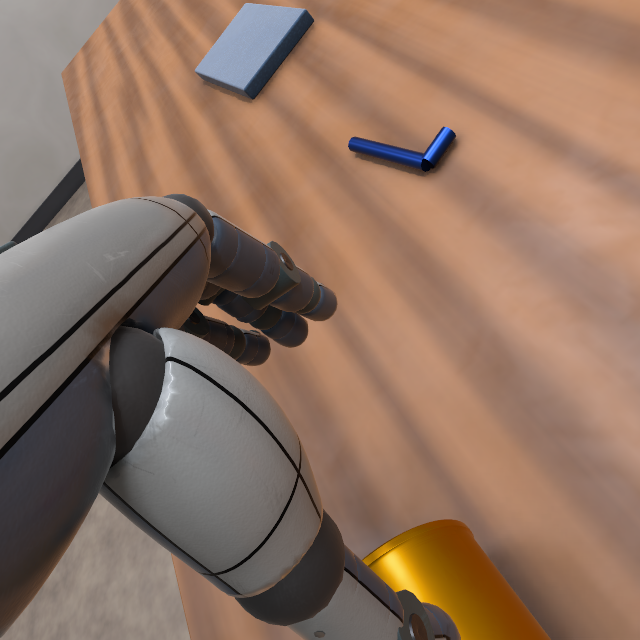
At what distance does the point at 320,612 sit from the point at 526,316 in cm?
18.1

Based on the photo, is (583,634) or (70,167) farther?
(70,167)

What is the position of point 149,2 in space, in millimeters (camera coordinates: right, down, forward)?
(-268, -498, 866)

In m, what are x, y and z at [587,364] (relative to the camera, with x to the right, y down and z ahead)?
(0.107, 0.018, 0.221)

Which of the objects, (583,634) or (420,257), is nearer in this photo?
(583,634)

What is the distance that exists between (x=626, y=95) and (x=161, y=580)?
159.1 cm

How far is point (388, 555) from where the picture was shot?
176mm

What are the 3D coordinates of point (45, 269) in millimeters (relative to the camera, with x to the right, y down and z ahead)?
(-40, -7, 80)

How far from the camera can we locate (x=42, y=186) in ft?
10.595

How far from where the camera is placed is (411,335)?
0.280 m

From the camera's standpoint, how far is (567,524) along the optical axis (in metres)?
0.201

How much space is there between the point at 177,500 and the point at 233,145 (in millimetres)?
447

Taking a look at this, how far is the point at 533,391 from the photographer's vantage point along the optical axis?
0.230 m

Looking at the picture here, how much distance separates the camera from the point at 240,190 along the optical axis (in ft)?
1.463

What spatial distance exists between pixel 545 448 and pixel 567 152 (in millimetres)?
147

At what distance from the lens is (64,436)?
2.58 inches

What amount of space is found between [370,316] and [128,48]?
0.732 m

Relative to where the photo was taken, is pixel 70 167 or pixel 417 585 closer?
pixel 417 585

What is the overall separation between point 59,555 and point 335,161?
350mm

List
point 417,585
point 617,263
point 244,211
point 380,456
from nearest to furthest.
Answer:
point 417,585, point 617,263, point 380,456, point 244,211

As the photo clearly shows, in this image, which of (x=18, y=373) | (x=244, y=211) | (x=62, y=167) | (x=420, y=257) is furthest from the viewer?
(x=62, y=167)

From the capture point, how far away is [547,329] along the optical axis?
238mm

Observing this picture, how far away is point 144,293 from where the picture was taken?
91 millimetres
